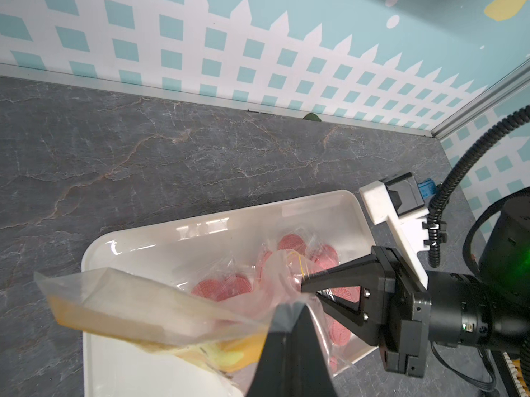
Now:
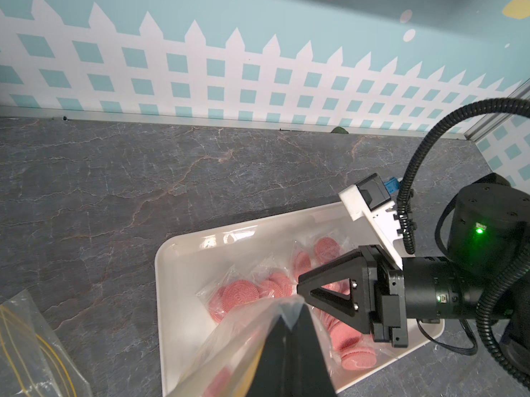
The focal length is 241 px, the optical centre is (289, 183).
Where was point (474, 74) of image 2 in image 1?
[449, 72]
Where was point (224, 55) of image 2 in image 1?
[183, 14]
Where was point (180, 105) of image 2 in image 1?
[125, 69]
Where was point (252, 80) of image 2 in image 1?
[217, 49]
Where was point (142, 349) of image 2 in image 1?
[62, 370]
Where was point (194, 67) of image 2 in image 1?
[143, 23]
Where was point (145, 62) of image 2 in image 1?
[75, 7]
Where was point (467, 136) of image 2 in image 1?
[433, 134]
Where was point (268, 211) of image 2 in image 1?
[229, 203]
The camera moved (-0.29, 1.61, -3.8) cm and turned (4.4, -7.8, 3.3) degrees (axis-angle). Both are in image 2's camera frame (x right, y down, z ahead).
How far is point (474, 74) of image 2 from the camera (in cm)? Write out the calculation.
Match in image 1: (449, 72)
Lens distortion: small, but non-square pixels can throw off triangulation
Depth: about 53.3 cm
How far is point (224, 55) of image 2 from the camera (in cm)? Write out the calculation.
Match in image 1: (183, 14)
Lens distortion: small, but non-square pixels can throw off triangulation
Depth: about 39.7 cm
